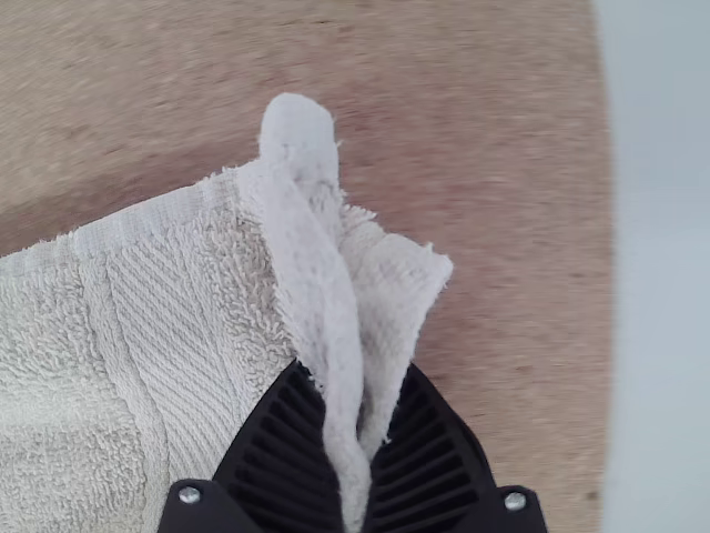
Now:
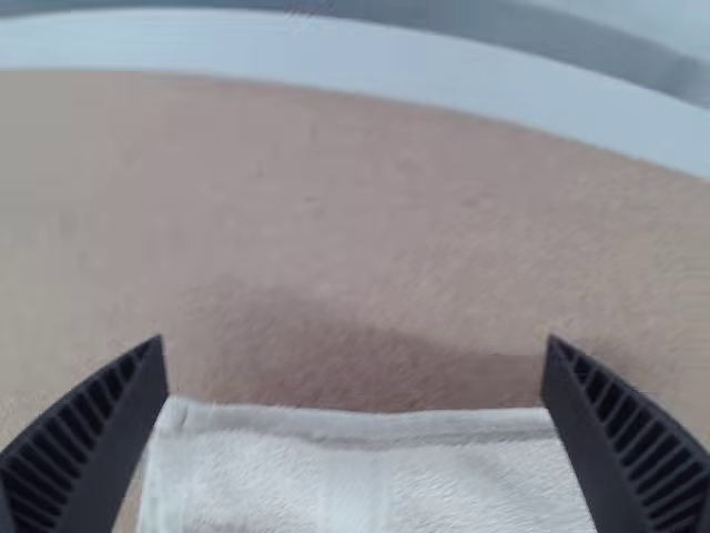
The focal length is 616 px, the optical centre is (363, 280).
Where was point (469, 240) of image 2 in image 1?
out of view
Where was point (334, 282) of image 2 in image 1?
out of view
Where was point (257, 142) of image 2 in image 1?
out of view
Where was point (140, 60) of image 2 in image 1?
out of view
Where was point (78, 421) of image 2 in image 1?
on the gripper
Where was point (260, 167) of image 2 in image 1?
out of view
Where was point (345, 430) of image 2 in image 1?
out of view
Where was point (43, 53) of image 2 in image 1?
out of view
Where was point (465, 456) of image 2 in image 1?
out of view
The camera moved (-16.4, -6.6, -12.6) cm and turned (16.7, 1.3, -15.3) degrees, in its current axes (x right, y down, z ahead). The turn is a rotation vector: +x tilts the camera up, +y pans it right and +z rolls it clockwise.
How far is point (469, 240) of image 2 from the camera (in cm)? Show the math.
Match in image 1: out of view, so can't triangulate
Depth by eye ~ 28.6 cm
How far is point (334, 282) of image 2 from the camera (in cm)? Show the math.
Match in image 1: out of view, so can't triangulate
Depth by eye ~ 27.9 cm
